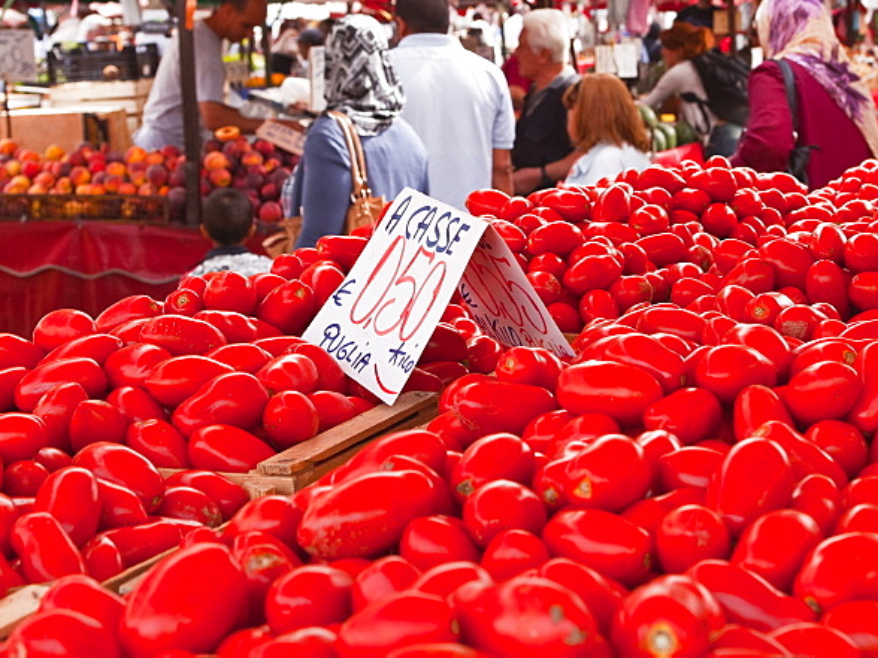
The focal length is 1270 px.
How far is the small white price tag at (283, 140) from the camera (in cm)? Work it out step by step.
Edges: (256, 129), (303, 151)
Physical size: about 24.6 cm
Size in pixels = sqrt((303 - 256)^2 + (151 - 129)^2) = 52 px
Depth = focal length * physical size / size in pixels = 1270 * 24.6 / 52 = 600.8 cm
